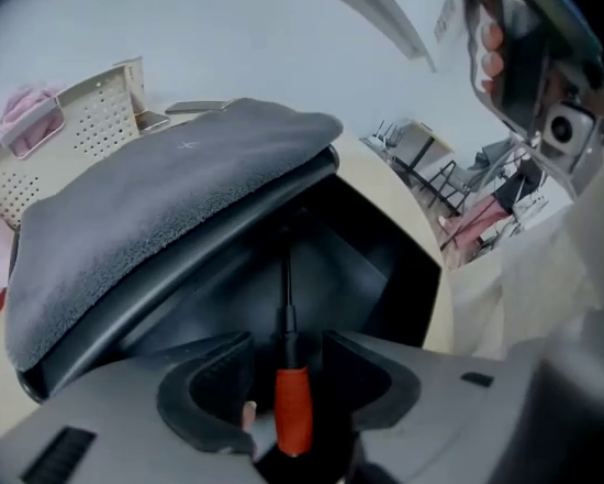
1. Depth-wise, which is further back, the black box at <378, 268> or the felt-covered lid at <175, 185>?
Between the black box at <378, 268> and the felt-covered lid at <175, 185>, the greater distance from the camera belongs to the black box.
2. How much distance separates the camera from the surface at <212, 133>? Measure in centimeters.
In camera coordinates, the surface at <212, 133> has a depth of 9.4 centimeters.
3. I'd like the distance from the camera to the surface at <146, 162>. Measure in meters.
The estimated depth of the surface at <146, 162> from the camera is 0.068 meters.
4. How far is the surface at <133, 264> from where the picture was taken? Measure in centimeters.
The surface at <133, 264> appears at a camera distance of 4.4 centimeters.
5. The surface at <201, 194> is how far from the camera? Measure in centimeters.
Along the camera's viewing axis, the surface at <201, 194> is 6.2 centimeters out.
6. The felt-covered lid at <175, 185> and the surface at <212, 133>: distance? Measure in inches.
Measured in 3D, the distance from the felt-covered lid at <175, 185> to the surface at <212, 133> is 2.4 inches.
